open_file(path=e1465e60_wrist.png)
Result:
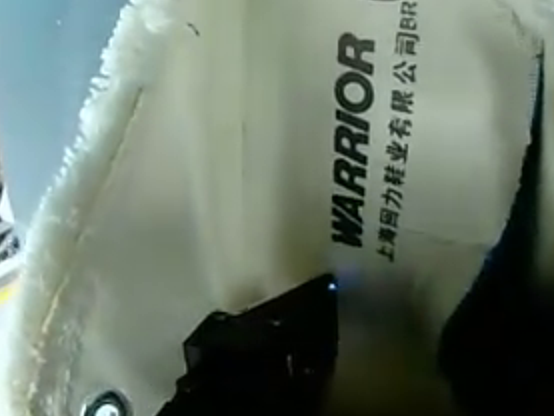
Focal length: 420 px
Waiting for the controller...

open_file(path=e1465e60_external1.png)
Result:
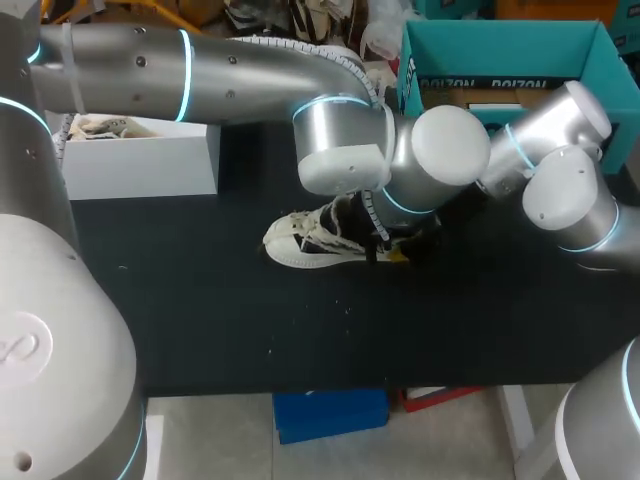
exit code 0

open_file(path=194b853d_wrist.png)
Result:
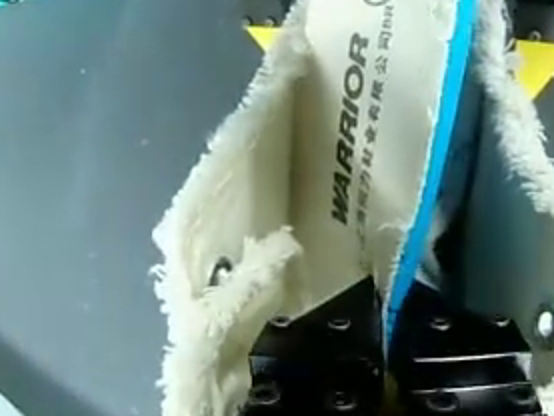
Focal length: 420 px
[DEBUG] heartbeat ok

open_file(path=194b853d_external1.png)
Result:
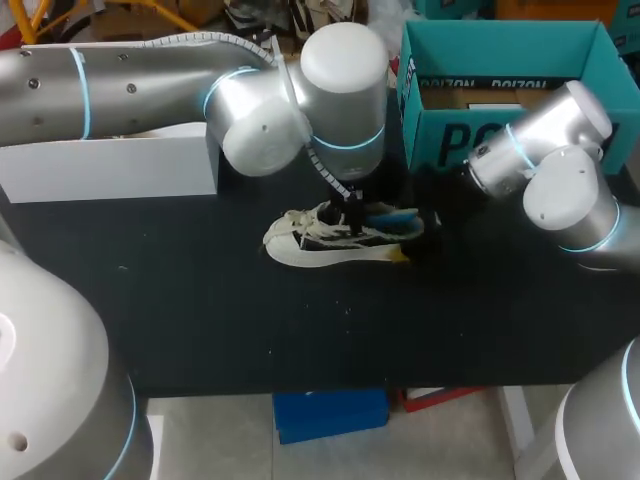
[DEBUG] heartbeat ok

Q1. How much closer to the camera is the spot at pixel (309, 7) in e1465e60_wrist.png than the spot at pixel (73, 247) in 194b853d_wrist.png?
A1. 7.1 in

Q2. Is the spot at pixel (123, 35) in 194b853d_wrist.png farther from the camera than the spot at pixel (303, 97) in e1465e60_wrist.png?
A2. Yep

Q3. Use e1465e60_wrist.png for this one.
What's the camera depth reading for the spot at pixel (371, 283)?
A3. ~3.5 in

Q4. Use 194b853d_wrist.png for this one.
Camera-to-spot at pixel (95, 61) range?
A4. ~9.2 in

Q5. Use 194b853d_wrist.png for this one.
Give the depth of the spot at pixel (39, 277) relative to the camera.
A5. ~10.9 in

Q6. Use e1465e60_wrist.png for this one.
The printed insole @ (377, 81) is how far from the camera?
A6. ~2.8 in

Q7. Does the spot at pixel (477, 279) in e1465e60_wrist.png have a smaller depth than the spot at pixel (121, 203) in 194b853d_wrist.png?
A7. Yep

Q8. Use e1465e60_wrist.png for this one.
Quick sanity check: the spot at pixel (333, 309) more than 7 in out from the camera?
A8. Nope

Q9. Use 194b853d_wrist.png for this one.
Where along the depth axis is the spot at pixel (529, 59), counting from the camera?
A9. ~4.1 in

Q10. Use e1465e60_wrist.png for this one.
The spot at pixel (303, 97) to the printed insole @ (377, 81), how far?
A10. ~0.6 in

